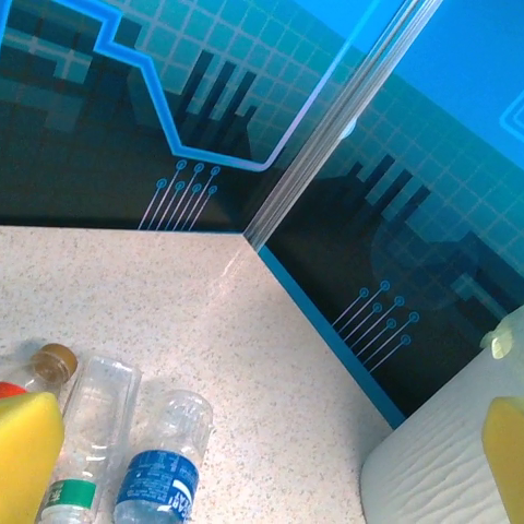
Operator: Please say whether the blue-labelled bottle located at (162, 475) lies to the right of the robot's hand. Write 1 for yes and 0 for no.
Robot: 0
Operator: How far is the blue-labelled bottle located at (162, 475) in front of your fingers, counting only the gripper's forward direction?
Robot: 16.3 cm
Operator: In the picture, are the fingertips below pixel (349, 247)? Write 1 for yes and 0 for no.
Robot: 1
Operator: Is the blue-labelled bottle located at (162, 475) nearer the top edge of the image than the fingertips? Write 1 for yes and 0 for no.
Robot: 0
